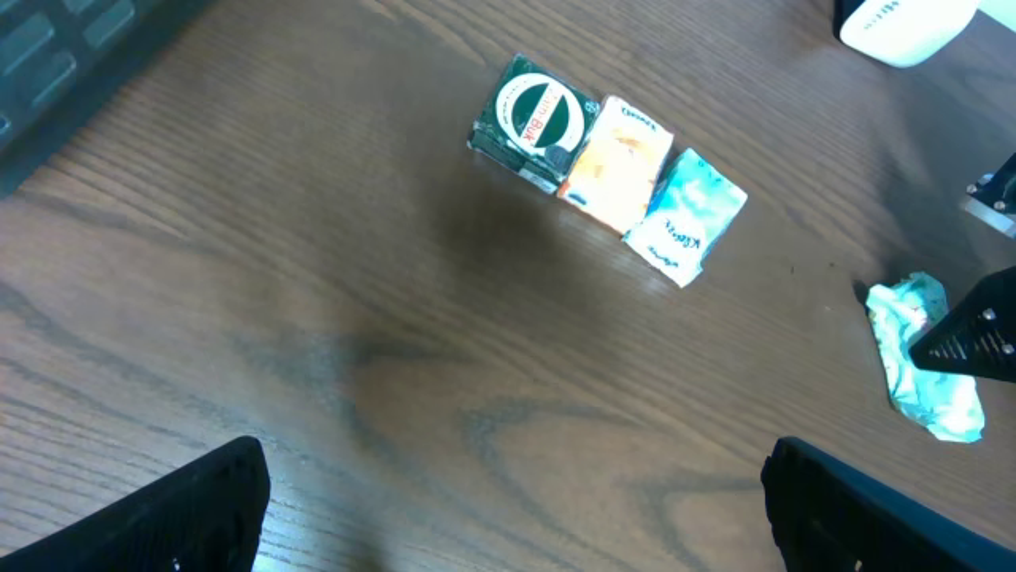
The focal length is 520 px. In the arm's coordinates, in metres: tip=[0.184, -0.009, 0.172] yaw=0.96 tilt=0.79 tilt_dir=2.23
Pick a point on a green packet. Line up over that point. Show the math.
Green packet: pixel (537, 116)
Spot straight below the gripper: (402, 448)
Error right in the image ≈ 0.061 m
Error up in the image ≈ 0.189 m
Image right, in the arm's axes = (cos(yaw), sin(yaw)) = (cos(0.96), sin(0.96)) = (0.574, 0.819)
Image up, in the arm's axes = (-sin(yaw), cos(yaw)) = (-0.819, 0.574)
Move = error right × image right + error up × image up = 0.061 × (0.574, 0.819) + 0.189 × (-0.819, 0.574) = (-0.120, 0.158) m
Goal = tip + move = (0.184, -0.009) + (-0.120, 0.158) = (0.064, 0.149) m
Distance to move = √((-0.120)² + 0.158²) = 0.198 m
Already lined up (within 0.02 m)? 0.198 ≥ 0.02, so no
